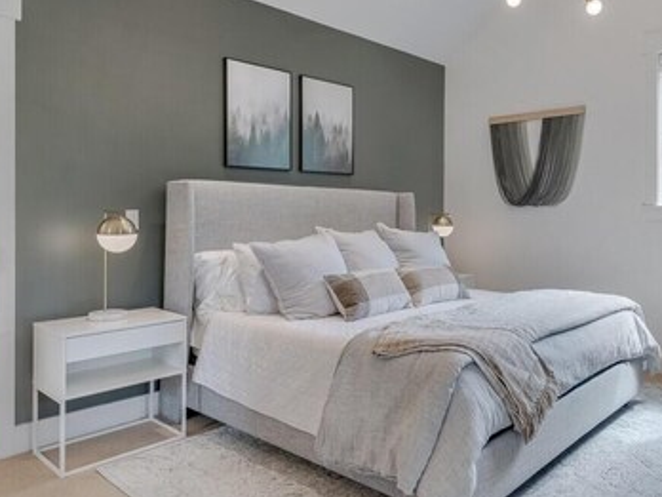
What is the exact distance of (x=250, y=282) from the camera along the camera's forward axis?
11.3ft

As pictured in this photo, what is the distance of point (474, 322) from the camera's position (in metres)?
2.67

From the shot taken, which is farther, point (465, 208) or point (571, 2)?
point (465, 208)

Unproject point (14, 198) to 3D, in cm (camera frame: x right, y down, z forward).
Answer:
(-158, -25, 319)

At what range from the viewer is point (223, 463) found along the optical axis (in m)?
3.02

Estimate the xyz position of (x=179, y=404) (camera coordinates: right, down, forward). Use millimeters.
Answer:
(-858, 905, 3561)

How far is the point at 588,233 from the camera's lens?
4.67 metres

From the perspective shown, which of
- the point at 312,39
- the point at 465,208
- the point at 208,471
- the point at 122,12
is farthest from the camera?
the point at 465,208

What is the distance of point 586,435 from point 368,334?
4.89 feet

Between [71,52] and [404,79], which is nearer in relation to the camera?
[71,52]

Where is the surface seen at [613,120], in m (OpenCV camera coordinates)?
(2.26, -1.02, 4.47)

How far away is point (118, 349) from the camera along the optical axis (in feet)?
10.3

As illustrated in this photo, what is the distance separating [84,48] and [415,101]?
297 centimetres

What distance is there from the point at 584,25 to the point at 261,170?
2.87 meters

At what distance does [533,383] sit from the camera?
237 centimetres

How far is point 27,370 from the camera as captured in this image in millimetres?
3288

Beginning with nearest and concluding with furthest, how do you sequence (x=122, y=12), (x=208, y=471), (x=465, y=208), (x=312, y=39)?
(x=208, y=471) → (x=122, y=12) → (x=312, y=39) → (x=465, y=208)

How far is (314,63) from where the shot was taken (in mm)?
4607

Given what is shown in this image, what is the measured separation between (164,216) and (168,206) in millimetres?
93

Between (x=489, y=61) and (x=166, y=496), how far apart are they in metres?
4.42

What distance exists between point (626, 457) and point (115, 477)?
8.23 ft

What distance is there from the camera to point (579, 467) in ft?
9.07

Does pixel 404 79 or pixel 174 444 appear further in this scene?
pixel 404 79
